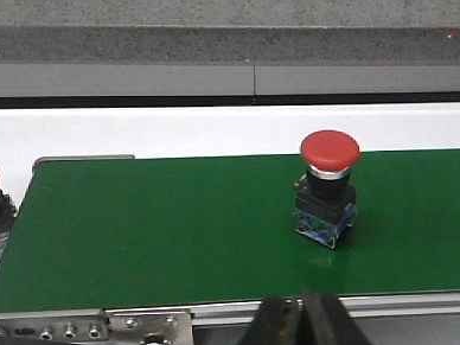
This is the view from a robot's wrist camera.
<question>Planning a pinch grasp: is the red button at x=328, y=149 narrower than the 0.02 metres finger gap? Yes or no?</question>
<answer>No</answer>
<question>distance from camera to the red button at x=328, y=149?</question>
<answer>The camera is 14.1 inches from the red button at x=328, y=149.</answer>
